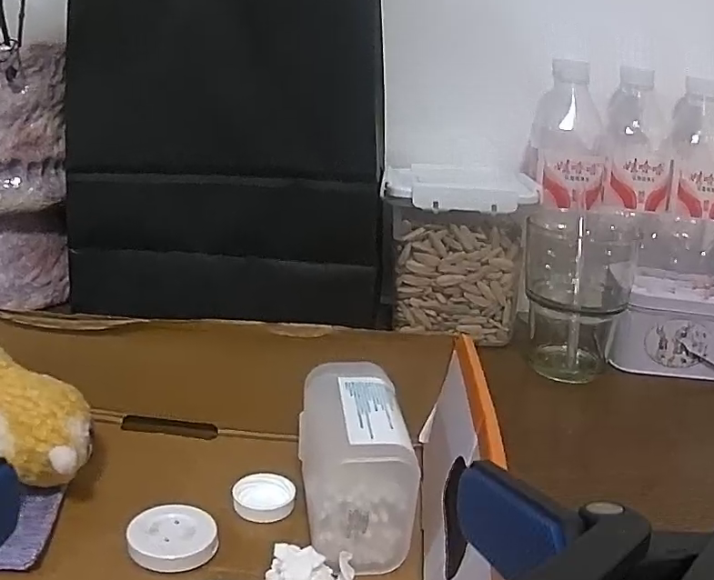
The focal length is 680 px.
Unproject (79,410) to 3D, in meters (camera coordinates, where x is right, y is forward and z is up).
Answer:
(-0.133, 0.304, -0.059)

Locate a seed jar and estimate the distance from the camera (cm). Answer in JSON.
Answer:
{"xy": [454, 253], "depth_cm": 50.6}

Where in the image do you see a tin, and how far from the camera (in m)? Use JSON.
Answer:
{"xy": [678, 329], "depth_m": 0.479}

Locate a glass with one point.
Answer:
(574, 293)

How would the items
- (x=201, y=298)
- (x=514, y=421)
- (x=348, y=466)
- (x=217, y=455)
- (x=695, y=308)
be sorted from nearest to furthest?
(x=348, y=466) < (x=217, y=455) < (x=514, y=421) < (x=695, y=308) < (x=201, y=298)

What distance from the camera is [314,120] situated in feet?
1.58

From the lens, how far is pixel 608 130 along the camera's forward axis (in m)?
0.54

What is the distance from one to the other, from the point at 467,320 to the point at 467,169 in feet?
0.49

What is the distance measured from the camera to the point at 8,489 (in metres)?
0.11

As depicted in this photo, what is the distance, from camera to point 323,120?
48.1 centimetres

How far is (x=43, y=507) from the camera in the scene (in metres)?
0.29

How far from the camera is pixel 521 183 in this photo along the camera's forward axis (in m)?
0.53

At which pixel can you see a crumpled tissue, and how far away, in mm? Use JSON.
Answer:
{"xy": [307, 574], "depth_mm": 245}

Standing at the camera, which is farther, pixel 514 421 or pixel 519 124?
pixel 519 124

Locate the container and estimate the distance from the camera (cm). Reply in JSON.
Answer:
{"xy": [359, 467], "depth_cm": 25.5}

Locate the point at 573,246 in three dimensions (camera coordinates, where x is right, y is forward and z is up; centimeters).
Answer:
(16.6, 49.8, 3.3)

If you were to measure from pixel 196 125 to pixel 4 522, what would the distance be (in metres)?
0.43

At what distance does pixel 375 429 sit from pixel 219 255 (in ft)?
0.94

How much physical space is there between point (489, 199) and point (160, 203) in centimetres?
25.3

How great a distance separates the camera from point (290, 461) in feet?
1.18

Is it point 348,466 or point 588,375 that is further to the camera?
point 588,375

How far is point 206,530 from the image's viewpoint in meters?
0.28
